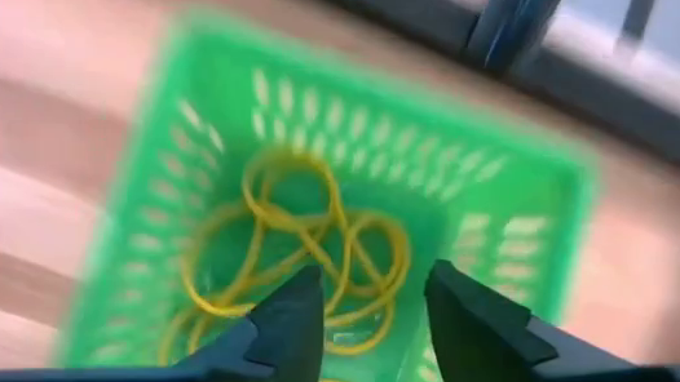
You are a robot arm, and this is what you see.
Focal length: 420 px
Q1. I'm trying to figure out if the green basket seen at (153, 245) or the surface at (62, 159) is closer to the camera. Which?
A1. The green basket seen at (153, 245)

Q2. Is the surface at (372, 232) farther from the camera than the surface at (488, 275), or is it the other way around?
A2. The surface at (372, 232)

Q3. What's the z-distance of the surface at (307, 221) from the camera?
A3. 150 mm

